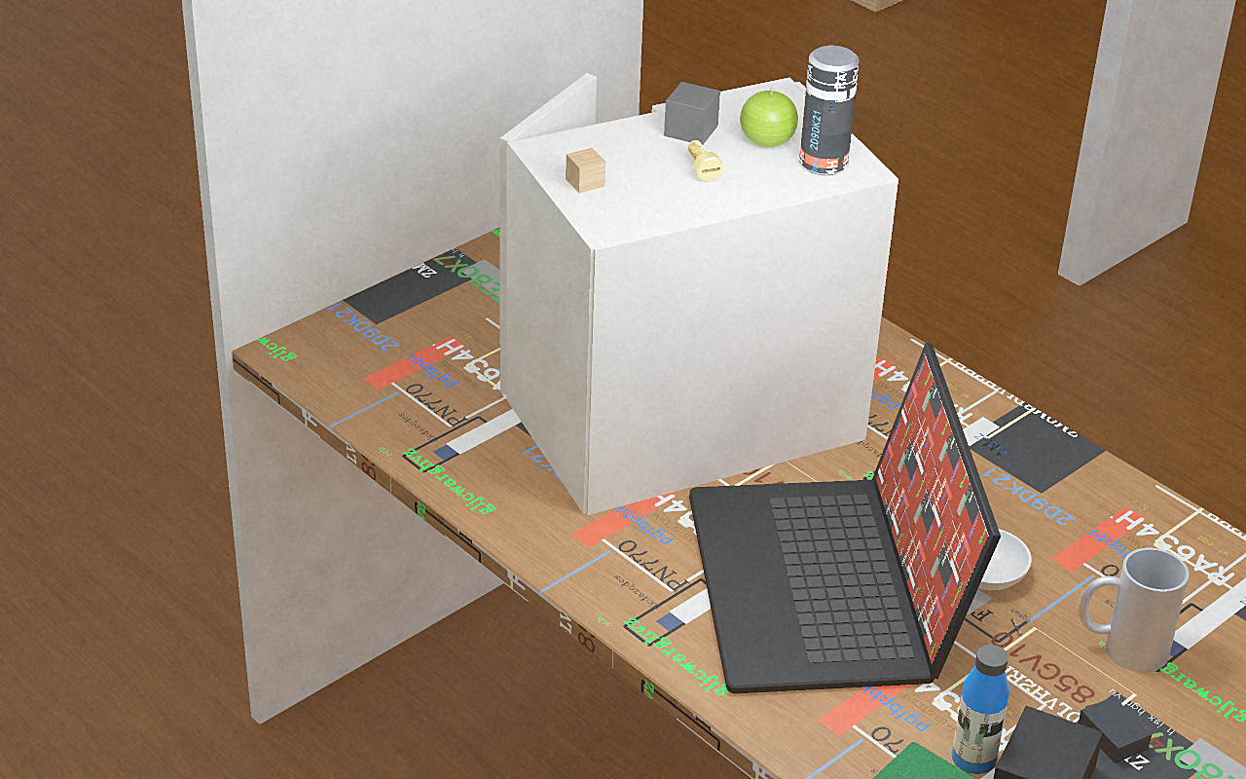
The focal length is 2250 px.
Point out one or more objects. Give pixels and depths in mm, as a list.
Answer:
- mug [1141, 609]: 2295 mm
- bolt [705, 162]: 2393 mm

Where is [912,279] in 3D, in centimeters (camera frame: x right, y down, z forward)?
(52.0, -19.7, 404.1)

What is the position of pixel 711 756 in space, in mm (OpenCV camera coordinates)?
(121, 505, 3100)

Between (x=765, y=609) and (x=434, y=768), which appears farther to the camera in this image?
(x=434, y=768)

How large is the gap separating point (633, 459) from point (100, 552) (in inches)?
47.76

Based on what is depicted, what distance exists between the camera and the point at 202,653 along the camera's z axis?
3.227m

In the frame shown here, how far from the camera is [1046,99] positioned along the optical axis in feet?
15.003

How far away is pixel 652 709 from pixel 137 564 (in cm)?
81.9

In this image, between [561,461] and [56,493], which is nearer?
[561,461]

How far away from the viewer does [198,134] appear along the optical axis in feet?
8.391

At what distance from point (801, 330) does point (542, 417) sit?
315 mm

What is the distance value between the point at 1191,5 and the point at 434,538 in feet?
5.381

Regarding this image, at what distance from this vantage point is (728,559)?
2446mm

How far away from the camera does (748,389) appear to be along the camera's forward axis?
8.231 feet

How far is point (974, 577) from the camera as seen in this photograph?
7.326 feet

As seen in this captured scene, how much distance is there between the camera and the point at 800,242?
2.416 m

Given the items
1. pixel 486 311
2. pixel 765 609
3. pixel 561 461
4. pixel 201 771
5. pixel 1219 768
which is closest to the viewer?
pixel 1219 768

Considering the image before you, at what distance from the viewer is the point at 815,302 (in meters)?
2.476
